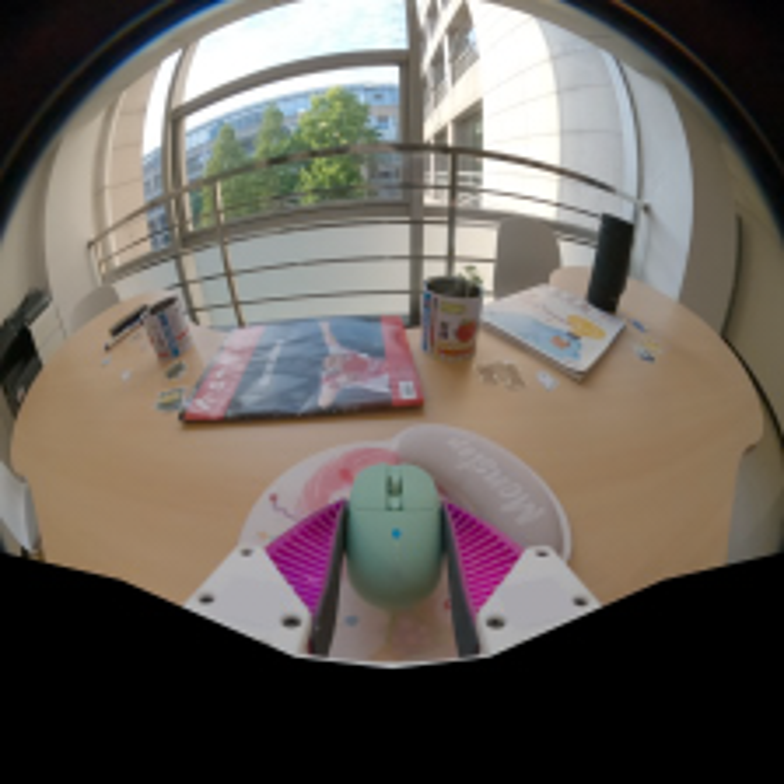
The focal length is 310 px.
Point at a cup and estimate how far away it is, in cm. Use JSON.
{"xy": [449, 306], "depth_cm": 32.7}
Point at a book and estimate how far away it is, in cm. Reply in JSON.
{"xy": [337, 362], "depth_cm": 36.6}
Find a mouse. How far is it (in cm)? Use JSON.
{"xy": [393, 526], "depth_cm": 13.0}
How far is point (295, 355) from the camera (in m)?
0.381
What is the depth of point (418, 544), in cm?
12.5
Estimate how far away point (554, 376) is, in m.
0.349
